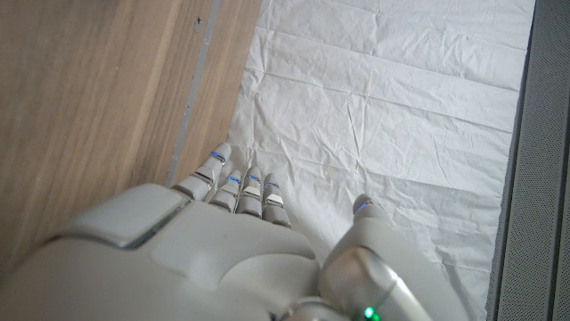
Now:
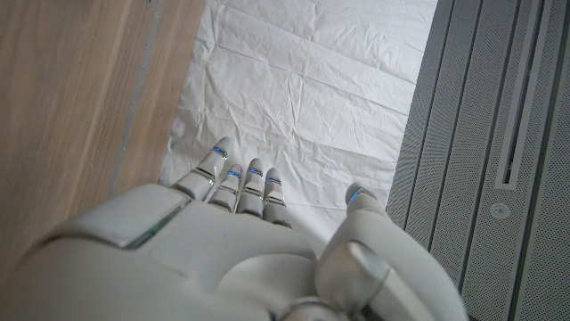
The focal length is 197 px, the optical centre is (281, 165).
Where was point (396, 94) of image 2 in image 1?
[492, 107]
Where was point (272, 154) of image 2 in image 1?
[332, 192]
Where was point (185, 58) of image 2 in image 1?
[234, 90]
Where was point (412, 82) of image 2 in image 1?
[514, 89]
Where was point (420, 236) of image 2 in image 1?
[531, 292]
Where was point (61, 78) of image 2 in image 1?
[55, 138]
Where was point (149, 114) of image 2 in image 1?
[195, 159]
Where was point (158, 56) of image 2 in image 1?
[206, 90]
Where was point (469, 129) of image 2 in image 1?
out of view
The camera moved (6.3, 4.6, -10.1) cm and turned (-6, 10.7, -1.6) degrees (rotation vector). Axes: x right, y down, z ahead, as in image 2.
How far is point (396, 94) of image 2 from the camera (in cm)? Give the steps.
Match in image 1: (492, 107)
Lens distortion: small, but non-square pixels can throw off triangulation
Depth by eye ≈ 79.1 cm
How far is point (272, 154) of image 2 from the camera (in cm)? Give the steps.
Match in image 1: (332, 192)
Lens distortion: small
With the camera's turn undone = (332, 192) rotated by (6, -10.7, 1.6) degrees = (293, 172)
Shift in x = 293 − 272 = 21 px
Pixels from centre = 293 − 281 = 12 px
Depth = (focal length × move right − pixels from centre × move ahead) / shift = (197 × 6.3 − 12 × (-10.1)) / 21 = (1241.1 − (-121.2)) / 21 = 1362.3 / 21 = 64.9 cm
